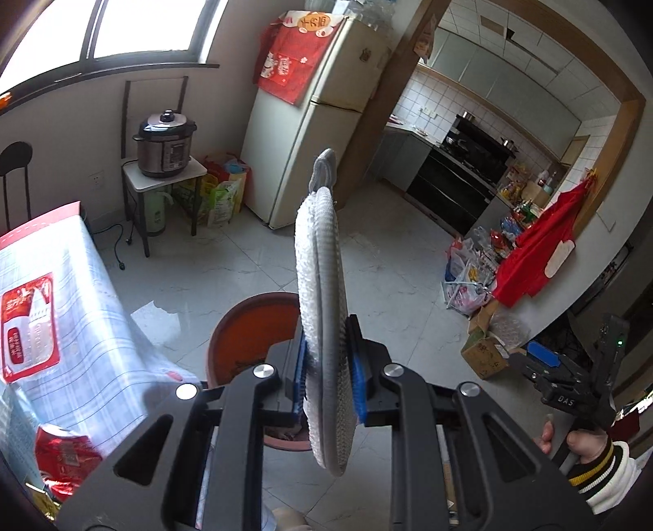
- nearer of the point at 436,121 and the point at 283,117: the point at 283,117
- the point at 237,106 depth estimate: 131.4 centimetres
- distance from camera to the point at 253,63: 113.4 centimetres
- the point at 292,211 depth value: 160.6 centimetres
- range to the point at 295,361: 8.4 centimetres
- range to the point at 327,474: 73.1 centimetres
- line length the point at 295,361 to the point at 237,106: 170.0 centimetres
